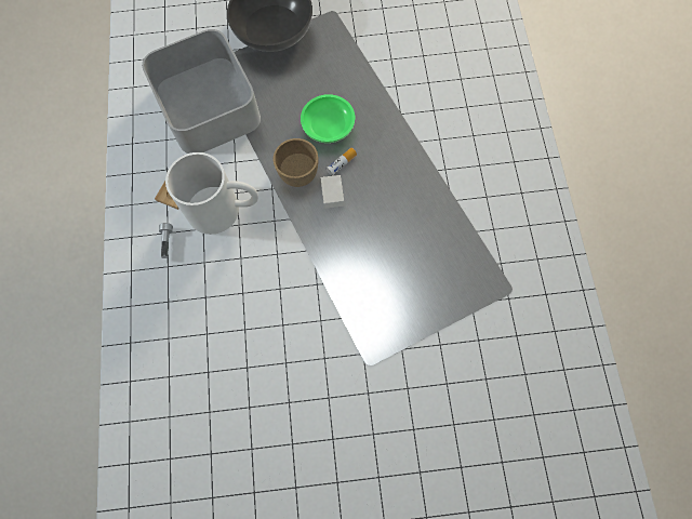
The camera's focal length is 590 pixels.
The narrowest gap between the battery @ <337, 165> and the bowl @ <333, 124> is 0.018 meters.
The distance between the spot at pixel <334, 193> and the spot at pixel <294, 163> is 0.083 meters.
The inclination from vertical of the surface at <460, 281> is 90 deg.
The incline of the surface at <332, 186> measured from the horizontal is 0 deg.
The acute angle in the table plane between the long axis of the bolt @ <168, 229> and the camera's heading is 0 deg.
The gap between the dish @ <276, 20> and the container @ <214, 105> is 0.024 meters.
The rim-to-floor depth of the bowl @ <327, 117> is 0.016 meters.
